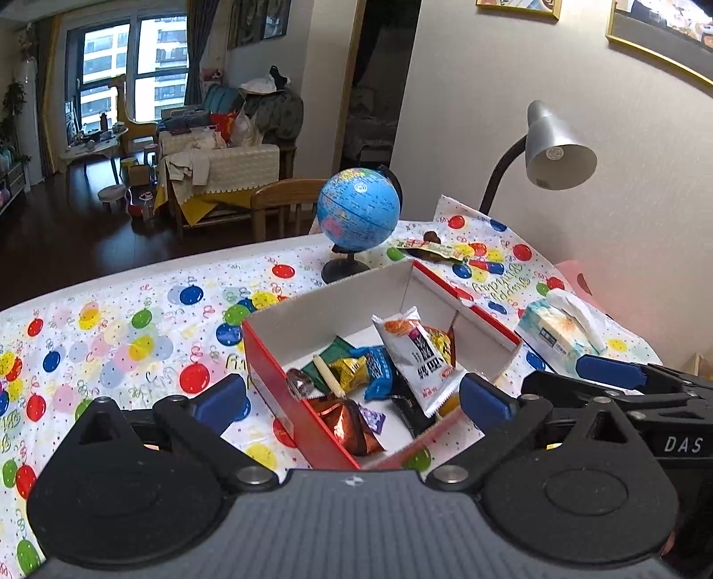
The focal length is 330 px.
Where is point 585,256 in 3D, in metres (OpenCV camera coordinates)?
(0.602, -0.106, 0.712)

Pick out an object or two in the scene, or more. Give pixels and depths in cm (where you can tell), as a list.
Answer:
- tissue box (561,332): 46.9 cm
- wooden chair (284,200): 93.1 cm
- grey desk lamp (556,149)
- balloon-print tablecloth (133,339): 42.1 cm
- red box (276,379): 32.0 cm
- blue globe (359,213): 48.5 cm

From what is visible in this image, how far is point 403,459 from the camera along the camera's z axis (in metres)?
0.316

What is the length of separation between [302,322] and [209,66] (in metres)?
4.613

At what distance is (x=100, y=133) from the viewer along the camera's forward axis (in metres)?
2.446

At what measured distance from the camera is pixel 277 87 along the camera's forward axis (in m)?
1.806

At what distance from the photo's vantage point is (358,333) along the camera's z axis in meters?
0.509

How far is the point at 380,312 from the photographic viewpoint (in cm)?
52.4

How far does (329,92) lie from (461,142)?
4.364 feet

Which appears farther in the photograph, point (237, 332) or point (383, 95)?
point (383, 95)

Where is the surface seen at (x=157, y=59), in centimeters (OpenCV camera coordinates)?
(-259.5, -314.9, 298.8)

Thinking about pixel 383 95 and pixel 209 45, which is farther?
pixel 383 95

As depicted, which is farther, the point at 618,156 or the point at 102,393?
the point at 618,156

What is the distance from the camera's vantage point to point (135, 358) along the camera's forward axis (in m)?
0.397

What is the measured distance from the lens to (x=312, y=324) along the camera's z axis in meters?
0.434

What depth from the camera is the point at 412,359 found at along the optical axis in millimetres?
378

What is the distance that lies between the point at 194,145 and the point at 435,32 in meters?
1.656

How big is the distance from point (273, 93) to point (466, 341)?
6.569ft
